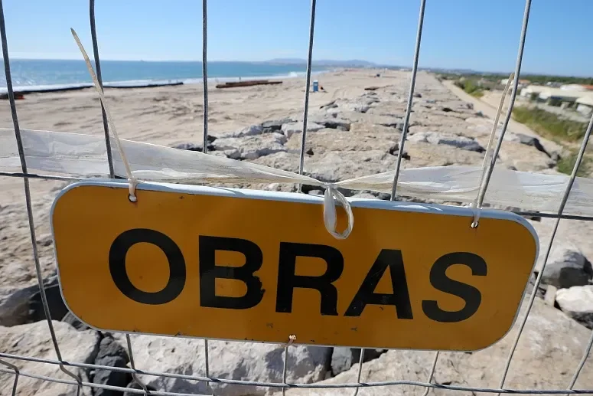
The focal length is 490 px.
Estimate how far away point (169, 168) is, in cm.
62.2
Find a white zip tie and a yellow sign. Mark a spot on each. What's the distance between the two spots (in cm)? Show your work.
White zip tie: pixel (109, 118), depth ≈ 56.2 cm
Yellow sign: pixel (289, 269), depth ≈ 61.5 cm
Difference across the image ≈ 27.4 cm
Depth difference = 61.5 - 56.2 = 5.3 cm
Total distance = √(difference across the image² + depth difference²) = √(27.4² + 5.3²) = 27.9 cm
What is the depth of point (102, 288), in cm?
63.1
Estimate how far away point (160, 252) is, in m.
0.609
